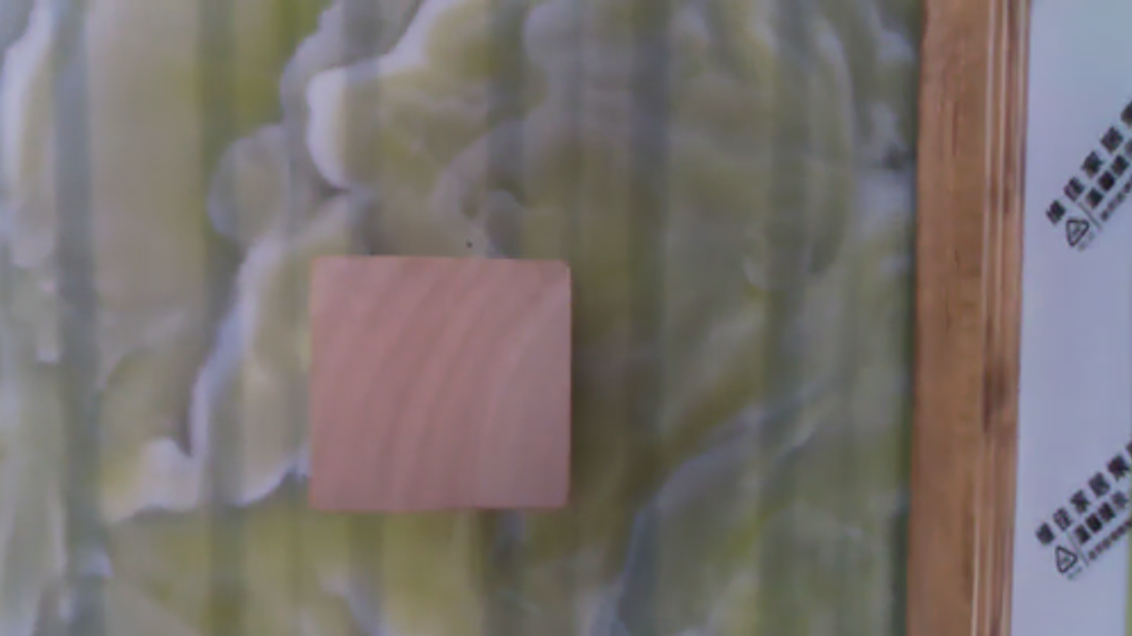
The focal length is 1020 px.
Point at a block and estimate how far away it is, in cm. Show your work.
Position in the image: (437, 330)
Edge pixels: (310, 385), (569, 385)
Apparent size = 569 - 310 = 259 px
Real size ~ 4.9 cm
Depth = focal length * real size / apparent size = 1020 * 4.9 / 259 = 19.3 cm
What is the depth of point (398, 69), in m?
0.284
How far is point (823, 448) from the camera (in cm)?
29.8
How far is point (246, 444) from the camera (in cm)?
29.2
